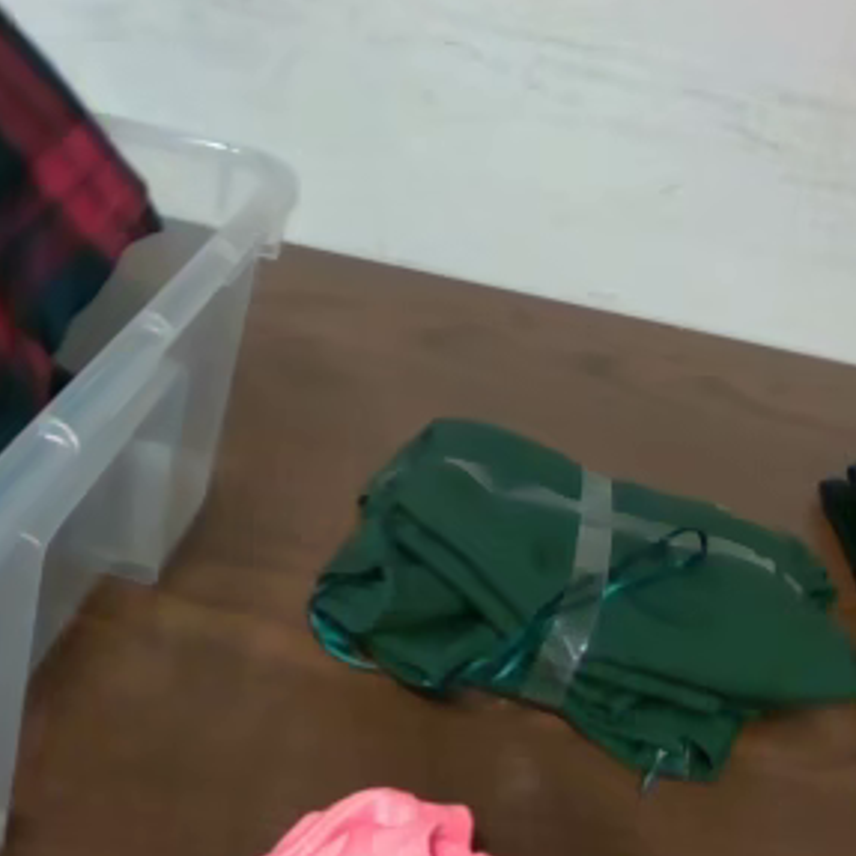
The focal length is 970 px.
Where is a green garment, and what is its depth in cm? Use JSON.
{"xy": [717, 642], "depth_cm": 30.7}
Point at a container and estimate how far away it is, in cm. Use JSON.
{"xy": [76, 487], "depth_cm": 19.8}
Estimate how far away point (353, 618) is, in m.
0.320
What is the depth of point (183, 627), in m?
0.331
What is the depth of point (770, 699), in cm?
29.9
